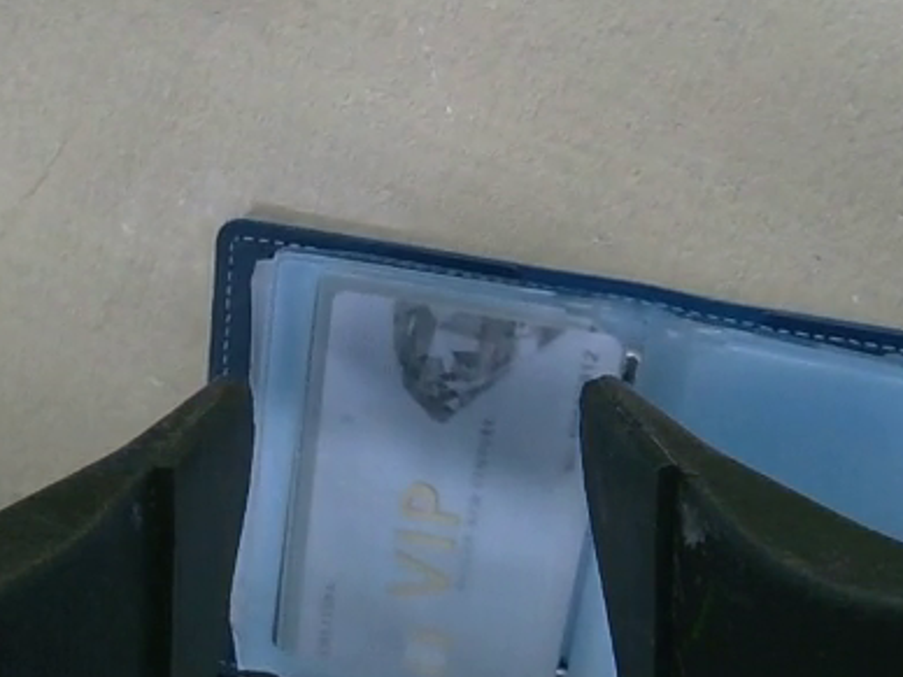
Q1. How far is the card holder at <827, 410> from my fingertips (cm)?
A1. Around 7.3 cm

